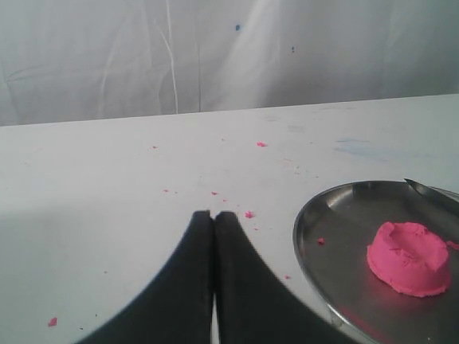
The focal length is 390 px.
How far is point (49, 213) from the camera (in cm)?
47.4
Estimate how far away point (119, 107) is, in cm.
86.5
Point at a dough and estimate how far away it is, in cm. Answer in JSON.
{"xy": [409, 259], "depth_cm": 35.0}
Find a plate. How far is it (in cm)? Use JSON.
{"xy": [330, 233], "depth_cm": 43.3}
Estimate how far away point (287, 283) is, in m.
0.368
